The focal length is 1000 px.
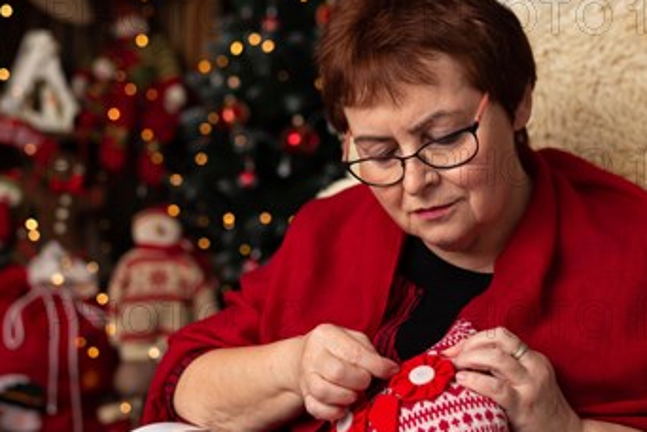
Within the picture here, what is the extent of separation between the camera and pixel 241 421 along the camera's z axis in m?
1.44

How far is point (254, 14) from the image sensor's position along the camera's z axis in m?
3.02

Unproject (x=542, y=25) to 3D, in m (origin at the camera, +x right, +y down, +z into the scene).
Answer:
(0.39, -0.34, 1.82)

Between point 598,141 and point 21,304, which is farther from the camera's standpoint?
point 21,304

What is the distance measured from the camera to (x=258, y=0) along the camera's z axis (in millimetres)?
3003

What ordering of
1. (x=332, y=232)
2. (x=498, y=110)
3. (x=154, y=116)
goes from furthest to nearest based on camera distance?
1. (x=154, y=116)
2. (x=332, y=232)
3. (x=498, y=110)

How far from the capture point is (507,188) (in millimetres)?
1357

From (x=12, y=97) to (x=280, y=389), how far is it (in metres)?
2.13

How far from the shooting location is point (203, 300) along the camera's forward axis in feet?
10.0

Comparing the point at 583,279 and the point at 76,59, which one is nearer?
the point at 583,279

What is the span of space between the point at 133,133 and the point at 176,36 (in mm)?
426

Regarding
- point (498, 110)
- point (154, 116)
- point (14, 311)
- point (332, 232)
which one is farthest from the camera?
point (154, 116)

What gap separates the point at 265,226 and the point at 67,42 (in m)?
1.11

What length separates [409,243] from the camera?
1.52 meters

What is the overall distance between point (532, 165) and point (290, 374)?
46 cm

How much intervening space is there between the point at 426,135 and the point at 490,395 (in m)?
0.34

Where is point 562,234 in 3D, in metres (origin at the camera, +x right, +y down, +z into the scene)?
(0.33, 0.02, 1.40)

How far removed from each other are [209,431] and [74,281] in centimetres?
160

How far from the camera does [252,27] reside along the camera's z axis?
3.04 meters

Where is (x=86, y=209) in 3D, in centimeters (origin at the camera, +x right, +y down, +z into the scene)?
(-86, -2, 357)

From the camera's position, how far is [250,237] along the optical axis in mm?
3024

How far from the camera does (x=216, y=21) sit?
326cm

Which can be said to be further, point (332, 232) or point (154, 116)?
point (154, 116)
